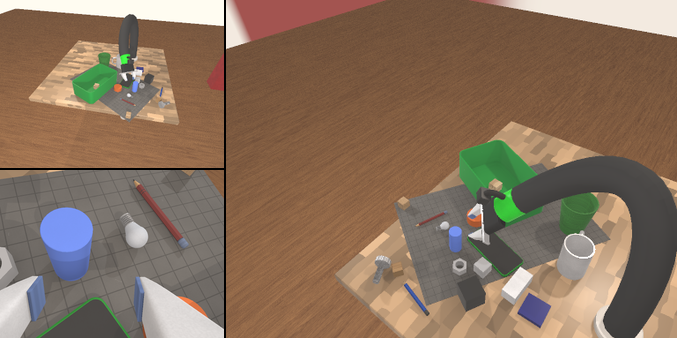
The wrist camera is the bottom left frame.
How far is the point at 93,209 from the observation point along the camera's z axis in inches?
7.81

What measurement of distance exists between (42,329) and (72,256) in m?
0.073

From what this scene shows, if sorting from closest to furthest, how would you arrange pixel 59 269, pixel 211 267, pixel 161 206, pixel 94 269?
pixel 59 269 < pixel 94 269 < pixel 211 267 < pixel 161 206

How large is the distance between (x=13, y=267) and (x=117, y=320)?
0.094 metres

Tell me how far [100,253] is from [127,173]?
0.379 feet

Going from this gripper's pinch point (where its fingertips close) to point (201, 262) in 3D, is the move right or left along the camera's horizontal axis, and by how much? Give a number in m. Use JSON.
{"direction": "right", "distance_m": 0.107}

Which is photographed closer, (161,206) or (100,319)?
(100,319)

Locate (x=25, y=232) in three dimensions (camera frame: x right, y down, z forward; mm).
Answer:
(-83, -21, 175)

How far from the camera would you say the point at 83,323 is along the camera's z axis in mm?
144

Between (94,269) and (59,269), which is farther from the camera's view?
(94,269)

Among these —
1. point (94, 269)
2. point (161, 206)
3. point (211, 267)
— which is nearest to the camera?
point (94, 269)

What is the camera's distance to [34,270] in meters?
0.162

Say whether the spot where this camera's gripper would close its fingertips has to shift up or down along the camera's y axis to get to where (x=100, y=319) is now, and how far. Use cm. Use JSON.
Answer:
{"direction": "down", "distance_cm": 3.3}

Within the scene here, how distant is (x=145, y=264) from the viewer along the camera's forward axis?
18.2cm

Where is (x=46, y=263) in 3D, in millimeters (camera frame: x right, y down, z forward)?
(-60, 9, 166)

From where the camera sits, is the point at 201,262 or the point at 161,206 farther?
the point at 161,206

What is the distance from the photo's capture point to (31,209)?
0.610ft

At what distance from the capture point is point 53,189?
7.88 inches

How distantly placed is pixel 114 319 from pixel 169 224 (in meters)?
0.115

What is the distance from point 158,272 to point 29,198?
15.3cm

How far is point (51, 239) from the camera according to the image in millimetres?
107

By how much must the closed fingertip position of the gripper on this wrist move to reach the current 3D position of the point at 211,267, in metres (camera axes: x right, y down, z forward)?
(0.117, -0.006, 0.092)

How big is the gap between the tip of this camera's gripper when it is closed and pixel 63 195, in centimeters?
13.5

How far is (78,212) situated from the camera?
11.7 centimetres

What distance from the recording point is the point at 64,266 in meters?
0.127

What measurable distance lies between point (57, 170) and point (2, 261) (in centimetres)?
12.5

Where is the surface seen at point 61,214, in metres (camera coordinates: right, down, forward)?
(-0.032, -0.025, 0.115)
